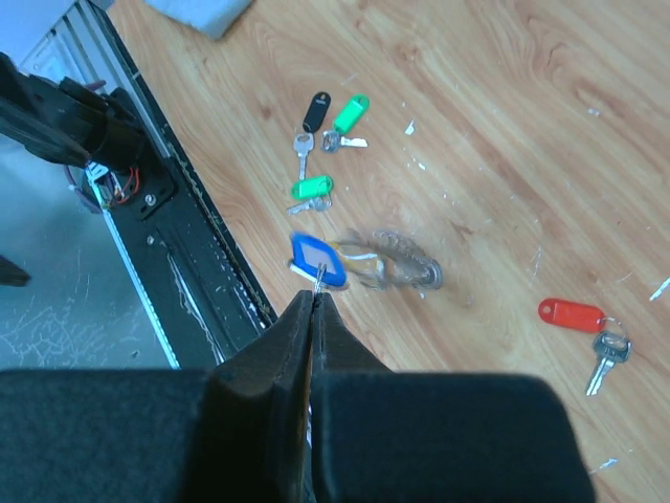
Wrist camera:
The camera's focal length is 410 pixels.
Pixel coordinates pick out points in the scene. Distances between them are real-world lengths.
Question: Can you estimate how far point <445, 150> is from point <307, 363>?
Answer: 34.7 cm.

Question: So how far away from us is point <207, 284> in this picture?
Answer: 47.3 cm.

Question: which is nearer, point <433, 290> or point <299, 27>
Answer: Point <433, 290>.

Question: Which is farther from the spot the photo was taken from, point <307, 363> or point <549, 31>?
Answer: Point <549, 31>.

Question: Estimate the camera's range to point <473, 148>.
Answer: 38.5 cm.

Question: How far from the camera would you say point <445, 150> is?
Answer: 39.4 cm.

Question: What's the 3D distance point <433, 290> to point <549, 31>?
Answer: 26.3 cm.

